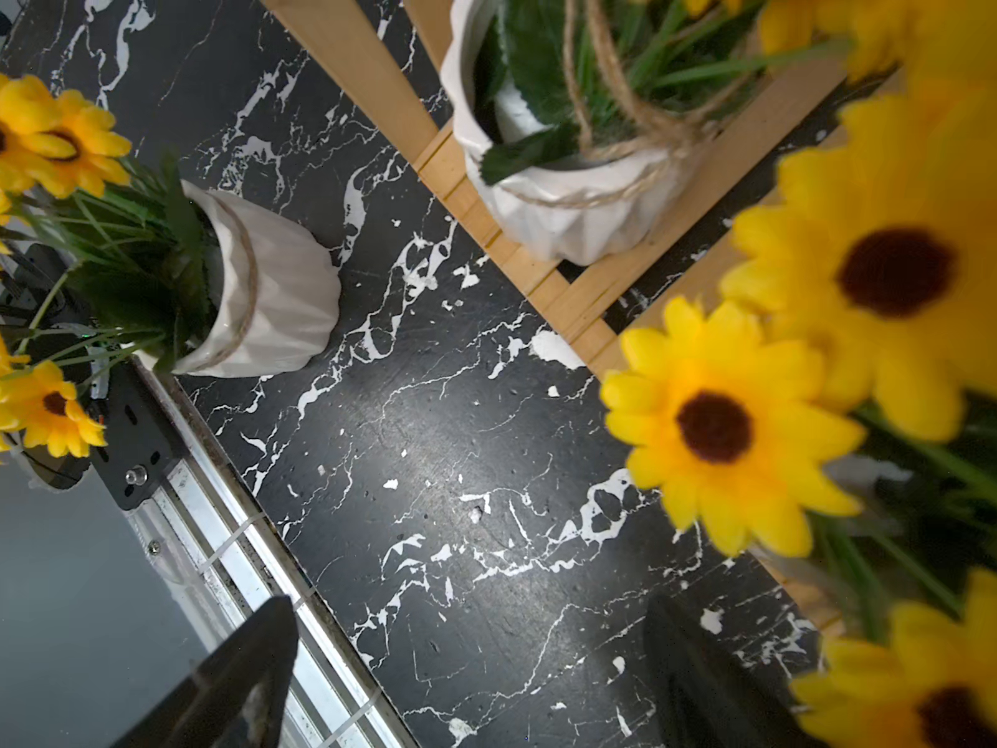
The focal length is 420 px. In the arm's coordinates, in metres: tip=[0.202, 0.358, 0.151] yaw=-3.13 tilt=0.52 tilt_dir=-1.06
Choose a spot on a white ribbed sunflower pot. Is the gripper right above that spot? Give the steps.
White ribbed sunflower pot: pixel (581, 235)
Where the gripper would land: (539, 475)
Gap right in the picture ≈ 0.021 m
Gap up in the picture ≈ 0.099 m
Picture right, in the arm's axes = (cos(yaw), sin(yaw)) = (cos(-3.13), sin(-3.13)) = (-1.000, -0.012)
Picture up, in the arm's axes = (-sin(yaw), cos(yaw)) = (0.012, -1.000)
Move = gap right × picture right + gap up × picture up = 0.021 × (-1.000, -0.012) + 0.099 × (0.012, -1.000) = (-0.020, -0.099) m
New position = tip + move = (0.202, 0.358) + (-0.020, -0.099) = (0.182, 0.259) m
Length of the move = √((-0.020)² + (-0.099)²) = 0.101 m
Lined up (within 0.02 m)? 0.101 ≥ 0.02, so no
